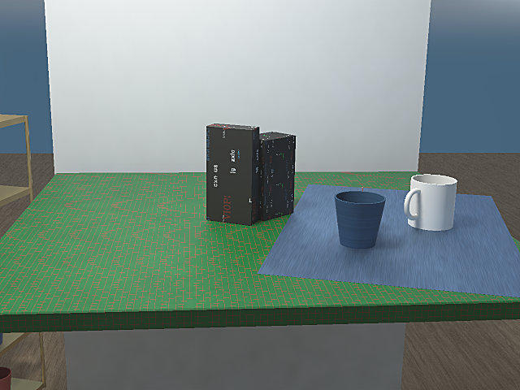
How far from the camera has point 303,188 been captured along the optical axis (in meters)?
1.610

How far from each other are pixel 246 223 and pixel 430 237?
0.344 m

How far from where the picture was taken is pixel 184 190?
5.142ft

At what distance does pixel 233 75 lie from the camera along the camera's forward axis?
68.14 inches

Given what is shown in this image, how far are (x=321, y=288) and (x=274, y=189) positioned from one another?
0.369 meters

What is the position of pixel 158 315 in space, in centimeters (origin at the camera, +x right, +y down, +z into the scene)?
(-13.8, 16.5, 93.3)

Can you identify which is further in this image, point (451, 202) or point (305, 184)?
point (305, 184)

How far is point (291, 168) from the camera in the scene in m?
1.368

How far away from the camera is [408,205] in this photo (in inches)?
50.45

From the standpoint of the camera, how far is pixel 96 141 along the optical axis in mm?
1740

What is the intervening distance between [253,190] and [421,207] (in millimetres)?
320

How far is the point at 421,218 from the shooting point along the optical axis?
1.306 m

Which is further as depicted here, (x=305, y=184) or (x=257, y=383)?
(x=257, y=383)

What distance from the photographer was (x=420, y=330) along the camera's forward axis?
8.430 feet

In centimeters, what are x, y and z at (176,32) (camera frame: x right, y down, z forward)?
(-20.6, -40.1, 169.1)

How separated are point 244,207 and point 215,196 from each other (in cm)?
6.2

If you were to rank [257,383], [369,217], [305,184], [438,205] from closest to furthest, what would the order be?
[369,217] → [438,205] → [305,184] → [257,383]
